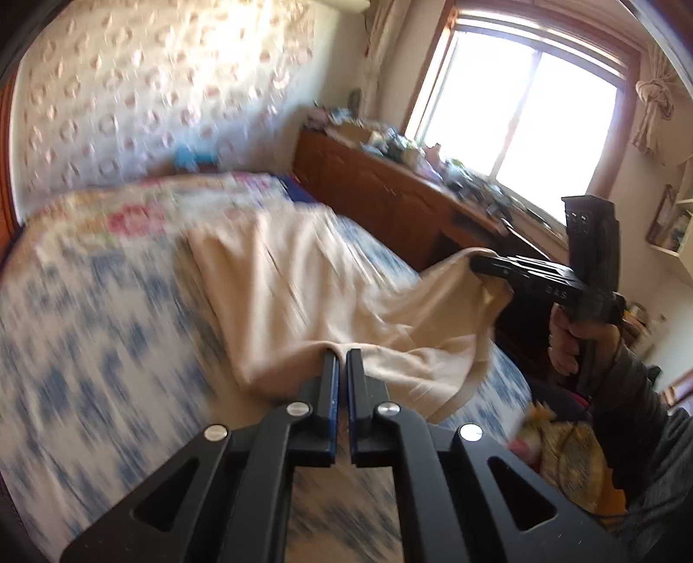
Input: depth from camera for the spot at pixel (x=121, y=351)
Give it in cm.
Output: 18.1 centimetres
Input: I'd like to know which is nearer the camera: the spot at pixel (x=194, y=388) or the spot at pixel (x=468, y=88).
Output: the spot at pixel (x=194, y=388)
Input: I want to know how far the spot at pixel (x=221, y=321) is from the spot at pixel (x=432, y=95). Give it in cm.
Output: 213.4 centimetres
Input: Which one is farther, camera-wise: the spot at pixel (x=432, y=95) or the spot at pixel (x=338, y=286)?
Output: the spot at pixel (x=432, y=95)
